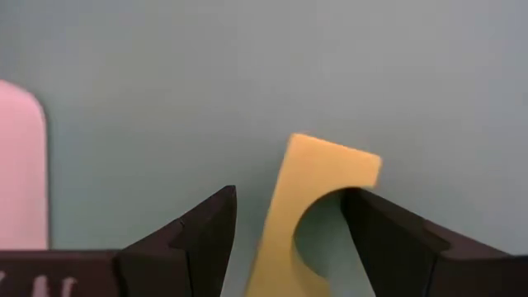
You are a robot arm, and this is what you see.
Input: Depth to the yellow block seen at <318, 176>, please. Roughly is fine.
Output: approximately 3 inches
